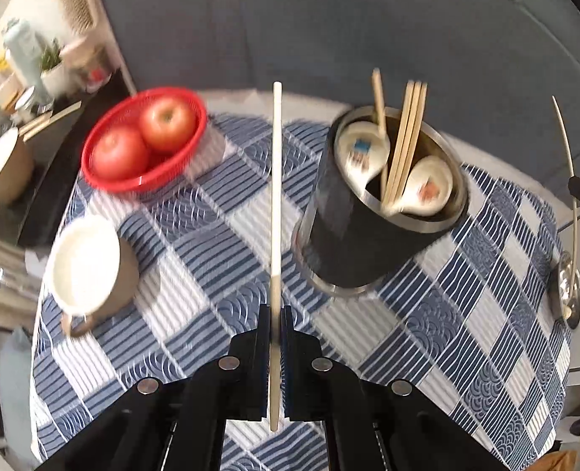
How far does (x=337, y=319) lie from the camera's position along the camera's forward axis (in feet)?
0.869

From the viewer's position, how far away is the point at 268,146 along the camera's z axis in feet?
1.135

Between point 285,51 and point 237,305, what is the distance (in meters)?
0.350

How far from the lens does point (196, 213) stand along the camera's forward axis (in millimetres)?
296

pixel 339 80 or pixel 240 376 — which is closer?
pixel 240 376

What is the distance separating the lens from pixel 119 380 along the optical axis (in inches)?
8.19

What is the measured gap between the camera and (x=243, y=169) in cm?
32.7

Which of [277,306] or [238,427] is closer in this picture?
[277,306]

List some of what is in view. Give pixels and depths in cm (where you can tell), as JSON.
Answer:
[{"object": "black utensil holder", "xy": [341, 228], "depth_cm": 16.8}, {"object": "beige mug", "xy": [122, 278], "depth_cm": 20.6}, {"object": "red basket", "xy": [118, 182], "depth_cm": 26.1}, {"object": "grey sofa", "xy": [316, 30], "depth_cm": 27.1}, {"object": "pale wooden chopstick", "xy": [276, 194]}]

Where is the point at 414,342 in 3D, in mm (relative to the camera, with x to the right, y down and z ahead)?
(148, 123, 261)

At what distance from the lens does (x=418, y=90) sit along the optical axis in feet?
0.502

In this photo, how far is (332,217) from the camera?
0.172 m

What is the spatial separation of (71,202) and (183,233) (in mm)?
206

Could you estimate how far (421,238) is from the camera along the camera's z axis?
5.45 inches

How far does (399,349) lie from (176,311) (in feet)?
0.827

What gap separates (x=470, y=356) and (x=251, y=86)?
1.716 feet

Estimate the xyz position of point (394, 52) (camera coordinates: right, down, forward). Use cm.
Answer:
(15.2, -26.1, 27.9)

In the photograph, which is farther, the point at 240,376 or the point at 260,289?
the point at 260,289
